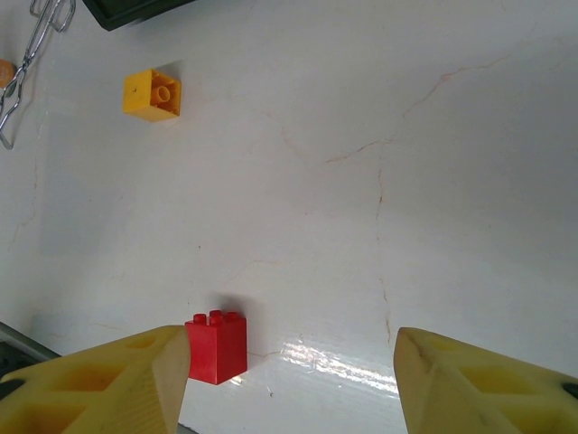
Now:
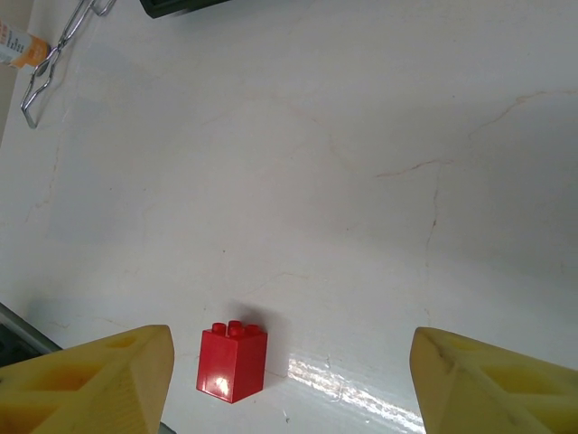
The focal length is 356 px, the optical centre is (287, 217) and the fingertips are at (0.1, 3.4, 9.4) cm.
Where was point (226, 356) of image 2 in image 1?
[208, 343]
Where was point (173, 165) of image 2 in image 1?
[145, 171]
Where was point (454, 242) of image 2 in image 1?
[399, 215]
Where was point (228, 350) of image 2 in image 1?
[210, 337]
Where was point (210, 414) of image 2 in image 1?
[199, 397]
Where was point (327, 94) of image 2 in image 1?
[276, 88]
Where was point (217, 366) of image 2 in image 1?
[200, 353]
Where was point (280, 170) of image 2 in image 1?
[241, 165]
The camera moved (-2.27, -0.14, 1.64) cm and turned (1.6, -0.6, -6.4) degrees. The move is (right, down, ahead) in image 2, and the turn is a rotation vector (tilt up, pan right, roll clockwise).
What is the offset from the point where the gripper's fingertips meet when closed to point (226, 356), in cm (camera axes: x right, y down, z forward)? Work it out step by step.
Match in image 1: (208, 343)
Lens distortion: small
Corrected for the turn = (208, 343) rotated by (-1.6, 0.6, 6.4) degrees = (197, 344)
Parallax in x = 197 - 226 = -29 px
Pixels from centre = 197 - 287 = -90 px
Depth = (focal length * move right - pixels from centre * move ahead) / parallax = (356 * (-2.27) - (-90) * 1.64) / (-29) = (-808.12 - (-147.6)) / (-29) = -660.52 / (-29) = 22.8 cm
Right of the camera = (x - centre x) * depth / focal length = (226 - 287) * 22.8 / 356 = -3.9 cm
Down from the camera = (y - centre y) * depth / focal length = (356 - 217) * 22.8 / 356 = 8.9 cm
From the fingertips = (right, down, depth) - fingertips = (-3.9, 8.9, 22.8) - (0.1, 3.4, 9.4) = (-4.0, 5.5, 13.4) cm
Would the fingertips close on that exact spot? no
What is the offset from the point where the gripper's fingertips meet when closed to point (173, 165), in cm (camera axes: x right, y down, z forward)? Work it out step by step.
Match in image 1: (145, 171)
Lens distortion: small
Corrected for the turn = (145, 171) rotated by (-1.6, 0.6, 6.4) degrees = (155, 166)
Parallax in x = 155 - 173 = -18 px
Pixels from centre = 155 - 287 = -132 px
Depth = (focal length * move right - pixels from centre * move ahead) / parallax = (356 * (-2.27) - (-132) * 1.64) / (-18) = (-808.12 - (-216.48)) / (-18) = -591.64 / (-18) = 32.9 cm
Right of the camera = (x - centre x) * depth / focal length = (173 - 287) * 32.9 / 356 = -10.5 cm
Down from the camera = (y - centre y) * depth / focal length = (165 - 217) * 32.9 / 356 = -4.8 cm
From the fingertips = (right, down, depth) - fingertips = (-10.5, -4.8, 32.9) - (0.1, 3.4, 9.4) = (-10.6, -8.2, 23.5) cm
Would the fingertips close on that exact spot? no
